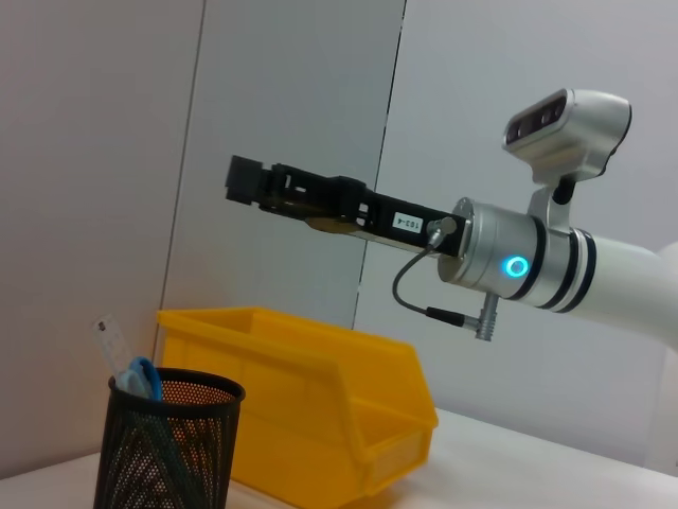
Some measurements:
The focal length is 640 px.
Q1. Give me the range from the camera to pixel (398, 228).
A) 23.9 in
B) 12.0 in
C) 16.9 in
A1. C

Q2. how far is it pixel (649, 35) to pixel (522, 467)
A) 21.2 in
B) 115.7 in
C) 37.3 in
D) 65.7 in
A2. A

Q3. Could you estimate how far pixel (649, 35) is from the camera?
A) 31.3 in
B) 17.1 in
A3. A

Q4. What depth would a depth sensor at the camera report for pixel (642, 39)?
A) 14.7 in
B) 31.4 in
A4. B

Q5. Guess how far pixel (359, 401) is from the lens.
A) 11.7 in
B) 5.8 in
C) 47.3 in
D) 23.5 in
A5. D

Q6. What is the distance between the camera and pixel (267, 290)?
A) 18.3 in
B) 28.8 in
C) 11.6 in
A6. B

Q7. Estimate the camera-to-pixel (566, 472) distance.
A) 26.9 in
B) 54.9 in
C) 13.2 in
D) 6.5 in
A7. A

